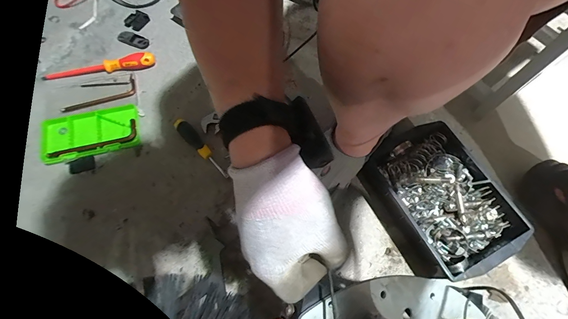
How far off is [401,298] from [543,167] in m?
0.449

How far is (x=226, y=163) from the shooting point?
58.5 cm

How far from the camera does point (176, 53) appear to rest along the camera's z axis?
0.688 metres

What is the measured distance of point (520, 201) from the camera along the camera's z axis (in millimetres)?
555

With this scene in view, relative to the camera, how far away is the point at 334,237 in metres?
0.225

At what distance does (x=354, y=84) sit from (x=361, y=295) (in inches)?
7.94

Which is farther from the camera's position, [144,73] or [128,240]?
[144,73]

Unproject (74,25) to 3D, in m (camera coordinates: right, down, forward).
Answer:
(-0.490, -0.312, 0.672)

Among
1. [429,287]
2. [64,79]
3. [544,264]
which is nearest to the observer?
[429,287]

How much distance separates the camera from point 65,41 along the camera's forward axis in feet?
2.181

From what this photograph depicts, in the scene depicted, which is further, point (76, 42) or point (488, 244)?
point (76, 42)

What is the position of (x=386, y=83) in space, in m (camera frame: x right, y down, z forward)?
(0.081, -0.060, 0.227)

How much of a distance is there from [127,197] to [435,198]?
570mm

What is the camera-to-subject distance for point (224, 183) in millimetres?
565

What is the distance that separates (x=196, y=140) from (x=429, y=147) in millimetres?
459

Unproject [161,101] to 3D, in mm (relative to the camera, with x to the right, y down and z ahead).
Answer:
(-265, -126, 623)

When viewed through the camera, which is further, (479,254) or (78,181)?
(78,181)

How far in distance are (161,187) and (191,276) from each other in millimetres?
182

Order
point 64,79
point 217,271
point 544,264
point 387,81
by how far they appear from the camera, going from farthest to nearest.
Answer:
point 64,79, point 544,264, point 217,271, point 387,81

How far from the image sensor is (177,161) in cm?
59.2

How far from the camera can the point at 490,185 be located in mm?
502

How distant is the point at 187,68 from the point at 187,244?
40.7 centimetres

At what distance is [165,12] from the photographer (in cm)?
74.8
